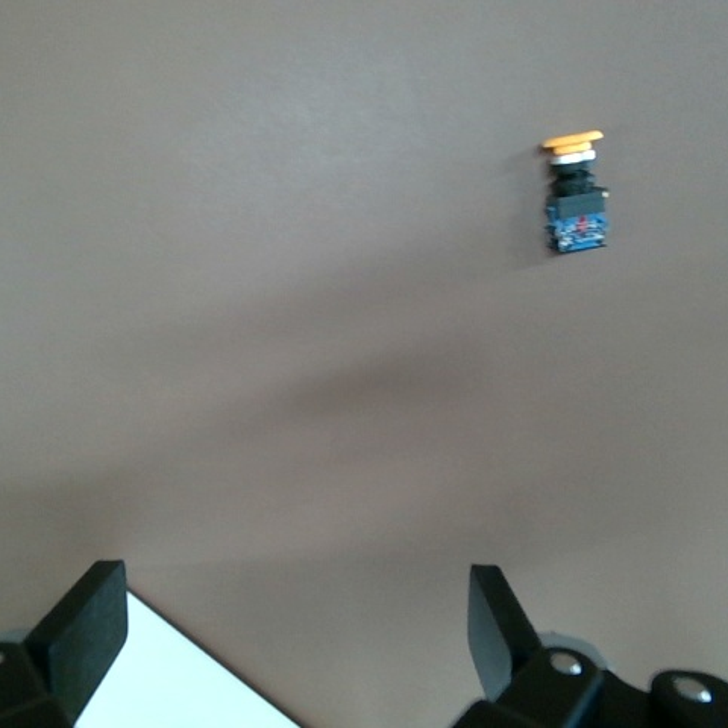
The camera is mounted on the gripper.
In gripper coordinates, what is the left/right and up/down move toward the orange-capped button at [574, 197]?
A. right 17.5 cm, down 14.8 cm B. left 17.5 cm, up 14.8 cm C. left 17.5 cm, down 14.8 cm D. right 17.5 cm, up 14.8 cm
D.
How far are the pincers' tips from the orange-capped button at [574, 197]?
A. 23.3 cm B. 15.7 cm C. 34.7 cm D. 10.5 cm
C.
